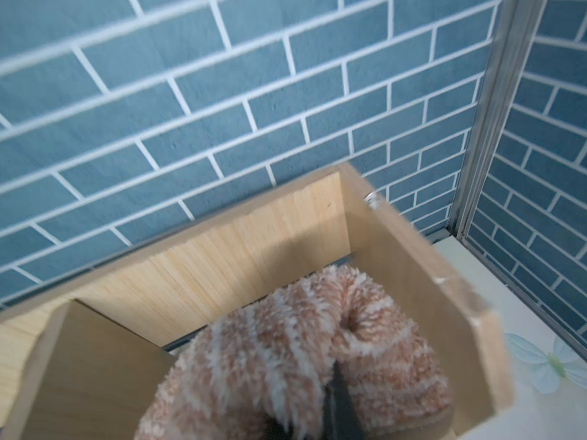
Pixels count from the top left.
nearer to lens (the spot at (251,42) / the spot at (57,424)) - the spot at (57,424)
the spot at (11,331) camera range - 16.0 centimetres
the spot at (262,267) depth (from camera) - 19.8 centimetres
